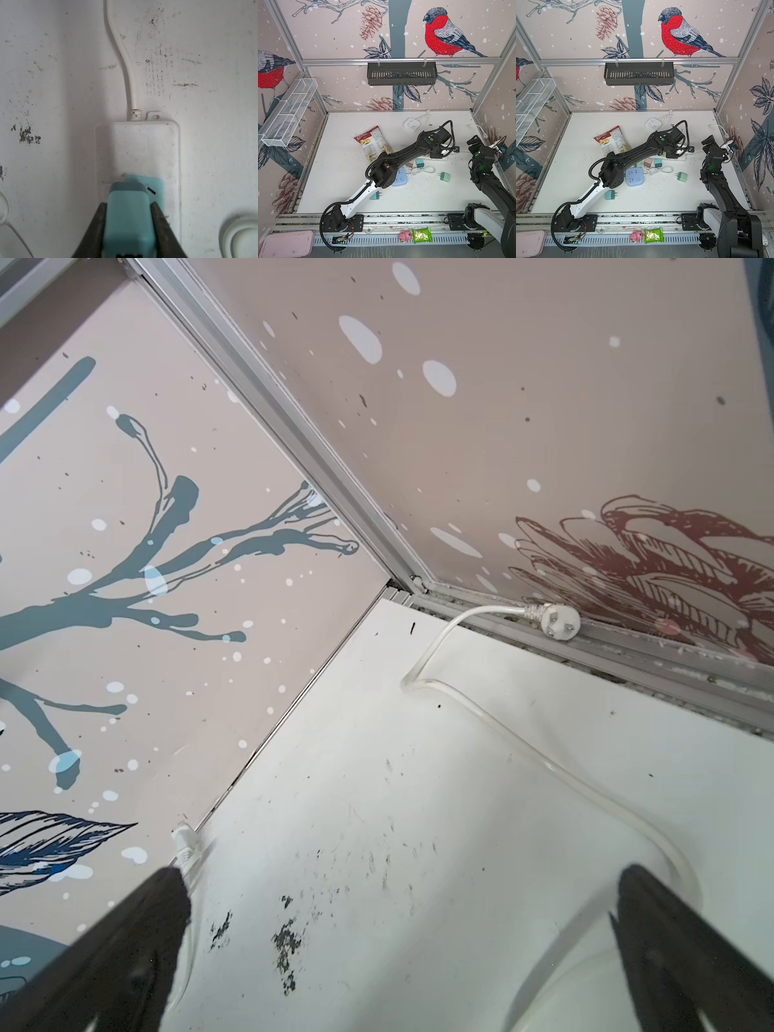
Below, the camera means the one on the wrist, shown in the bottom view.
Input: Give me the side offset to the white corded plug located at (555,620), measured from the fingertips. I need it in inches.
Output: Relative to the jaws, the side-to-side position of the white corded plug located at (555,620) is 5.5 in to the right.
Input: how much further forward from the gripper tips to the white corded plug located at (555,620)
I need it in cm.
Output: The white corded plug located at (555,620) lies ahead of the gripper tips, along the gripper axis, by 28.8 cm.
